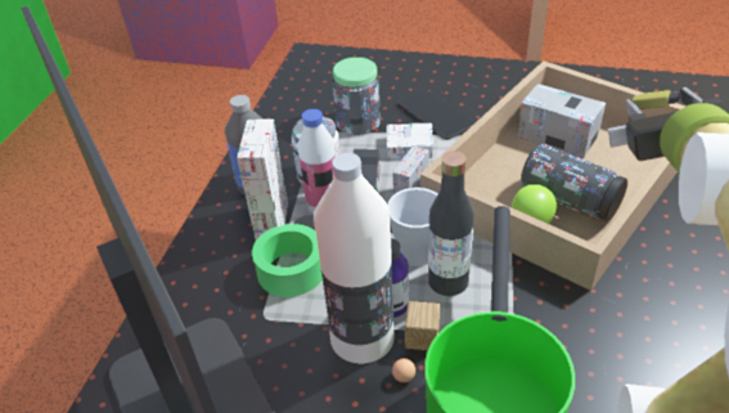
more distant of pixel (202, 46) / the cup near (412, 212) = pixel (202, 46)
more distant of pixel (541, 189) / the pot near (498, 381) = pixel (541, 189)
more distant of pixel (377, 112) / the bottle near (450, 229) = pixel (377, 112)
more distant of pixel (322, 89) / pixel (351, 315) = pixel (322, 89)
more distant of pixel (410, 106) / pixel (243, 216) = pixel (410, 106)
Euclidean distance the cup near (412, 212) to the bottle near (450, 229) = 16 cm
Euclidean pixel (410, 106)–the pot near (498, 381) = 63 cm
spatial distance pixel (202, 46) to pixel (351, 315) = 213 cm
